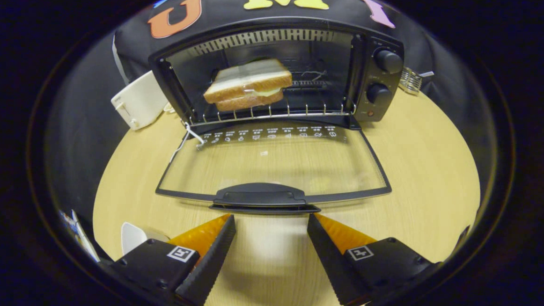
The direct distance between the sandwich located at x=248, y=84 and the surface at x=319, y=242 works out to 0.199 m.
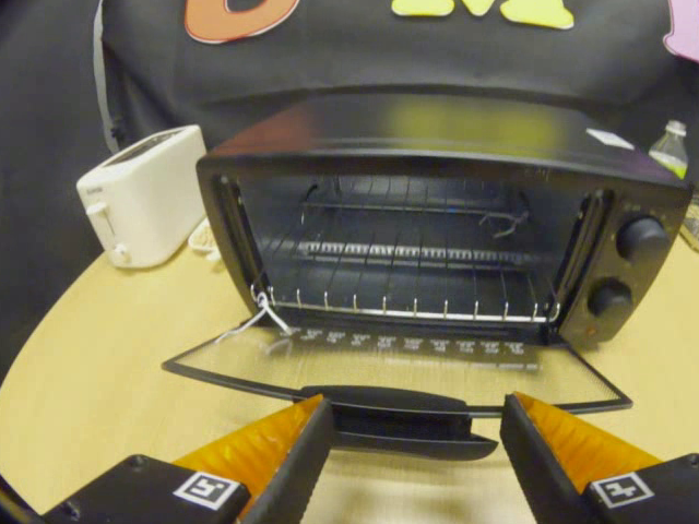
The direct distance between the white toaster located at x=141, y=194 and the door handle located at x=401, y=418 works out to 0.416 m.
